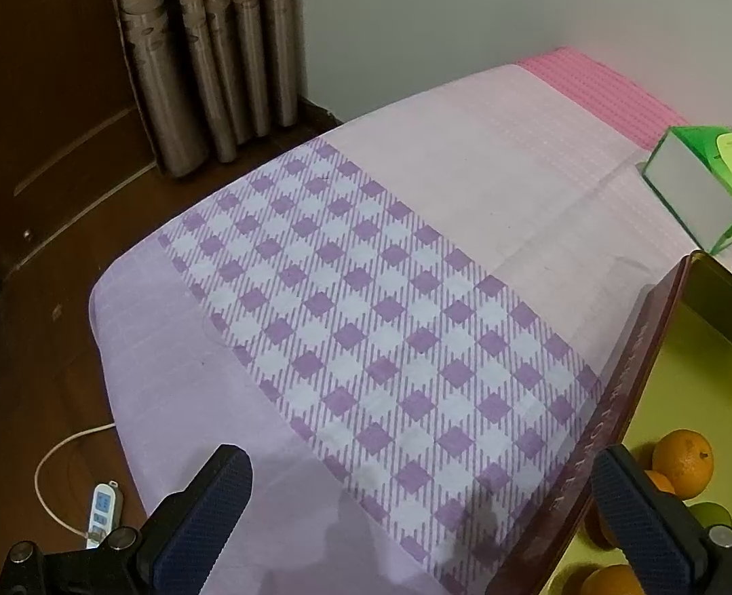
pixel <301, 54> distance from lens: 94.8cm
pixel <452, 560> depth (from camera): 15.8cm
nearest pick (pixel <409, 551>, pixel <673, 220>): pixel <409, 551>
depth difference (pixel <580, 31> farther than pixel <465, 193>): 14.3cm
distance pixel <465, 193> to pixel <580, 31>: 37.8cm
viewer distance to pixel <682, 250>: 25.7cm
